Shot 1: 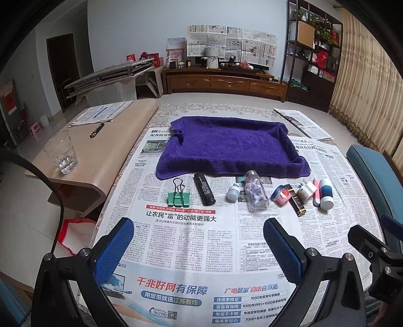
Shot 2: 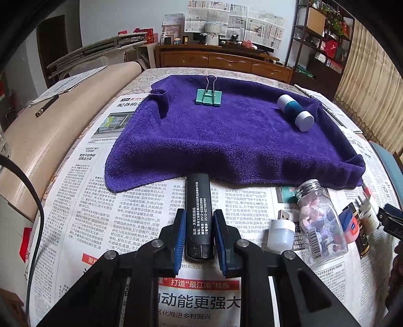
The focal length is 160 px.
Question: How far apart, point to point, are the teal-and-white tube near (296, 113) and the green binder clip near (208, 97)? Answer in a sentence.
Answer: The direct distance between the teal-and-white tube near (296, 113) and the green binder clip near (208, 97) works out to 0.151m.

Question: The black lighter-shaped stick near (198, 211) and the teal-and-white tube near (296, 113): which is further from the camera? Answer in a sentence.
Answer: Looking at the black lighter-shaped stick near (198, 211) and the teal-and-white tube near (296, 113), the one further back is the teal-and-white tube.

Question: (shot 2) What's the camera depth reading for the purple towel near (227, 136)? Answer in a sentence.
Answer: The z-distance from the camera to the purple towel near (227, 136) is 0.189m.

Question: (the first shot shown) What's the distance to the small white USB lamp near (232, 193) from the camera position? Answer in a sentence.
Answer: The distance from the camera to the small white USB lamp near (232, 193) comes out to 0.289m.

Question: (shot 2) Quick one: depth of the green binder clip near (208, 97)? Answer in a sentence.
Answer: The green binder clip near (208, 97) lies at roughly 0.234m from the camera.

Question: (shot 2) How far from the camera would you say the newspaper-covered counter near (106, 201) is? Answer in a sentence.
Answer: Seen from the camera, the newspaper-covered counter near (106, 201) lies at a depth of 0.131m.

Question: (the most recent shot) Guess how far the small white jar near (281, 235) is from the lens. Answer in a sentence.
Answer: The small white jar near (281, 235) is at a depth of 0.101m.

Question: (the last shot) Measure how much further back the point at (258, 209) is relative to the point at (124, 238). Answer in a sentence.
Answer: How much farther the point at (258, 209) is than the point at (124, 238) from the camera: 0.023m.

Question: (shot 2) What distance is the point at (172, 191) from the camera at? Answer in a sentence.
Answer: The z-distance from the camera to the point at (172, 191) is 0.142m.

